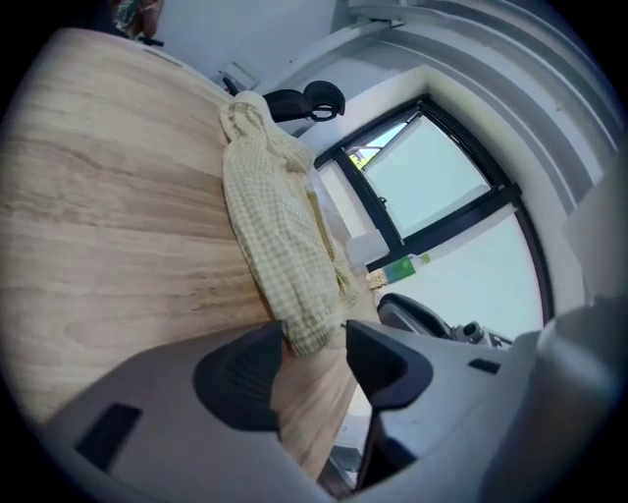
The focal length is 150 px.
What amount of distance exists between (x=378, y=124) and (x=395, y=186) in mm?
487

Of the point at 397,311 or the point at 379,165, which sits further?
the point at 379,165

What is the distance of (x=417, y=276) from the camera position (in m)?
0.754

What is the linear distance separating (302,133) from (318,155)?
234 mm

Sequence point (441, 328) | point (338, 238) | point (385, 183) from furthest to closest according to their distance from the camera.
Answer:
point (385, 183), point (338, 238), point (441, 328)

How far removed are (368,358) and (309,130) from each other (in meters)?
1.092

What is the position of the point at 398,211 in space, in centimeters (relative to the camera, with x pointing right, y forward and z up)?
(65.9, 103.9, 29.2)

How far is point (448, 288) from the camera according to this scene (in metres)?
0.645

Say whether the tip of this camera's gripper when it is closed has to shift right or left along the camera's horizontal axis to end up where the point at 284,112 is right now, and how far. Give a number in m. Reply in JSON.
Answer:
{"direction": "left", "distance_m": 0.160}

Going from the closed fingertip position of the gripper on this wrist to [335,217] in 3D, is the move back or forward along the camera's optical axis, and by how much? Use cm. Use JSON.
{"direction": "forward", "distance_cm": 35.8}

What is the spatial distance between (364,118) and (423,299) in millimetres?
1231

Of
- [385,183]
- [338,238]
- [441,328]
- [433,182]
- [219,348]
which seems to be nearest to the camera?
[219,348]

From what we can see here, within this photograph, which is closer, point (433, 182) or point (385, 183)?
point (433, 182)

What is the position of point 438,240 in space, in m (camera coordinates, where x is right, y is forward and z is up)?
(0.640, 0.632, 0.047)

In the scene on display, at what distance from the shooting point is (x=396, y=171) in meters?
1.007

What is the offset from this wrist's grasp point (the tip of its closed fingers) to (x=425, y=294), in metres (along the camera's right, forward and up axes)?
(0.639, 0.612, -0.208)

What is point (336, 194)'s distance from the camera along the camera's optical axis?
1.036m

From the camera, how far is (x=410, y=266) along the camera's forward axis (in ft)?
1.235

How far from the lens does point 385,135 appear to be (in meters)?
0.966

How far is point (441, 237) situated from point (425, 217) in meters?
0.353

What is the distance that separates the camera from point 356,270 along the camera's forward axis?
0.395 m

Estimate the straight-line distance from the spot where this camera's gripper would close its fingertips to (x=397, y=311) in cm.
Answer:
8.4

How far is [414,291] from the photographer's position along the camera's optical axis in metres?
0.760

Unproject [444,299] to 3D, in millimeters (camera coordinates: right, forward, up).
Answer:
(742, 653, -283)

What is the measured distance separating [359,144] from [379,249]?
1.014 m

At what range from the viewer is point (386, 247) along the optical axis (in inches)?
13.94

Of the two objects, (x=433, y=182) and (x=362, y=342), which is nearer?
(x=362, y=342)
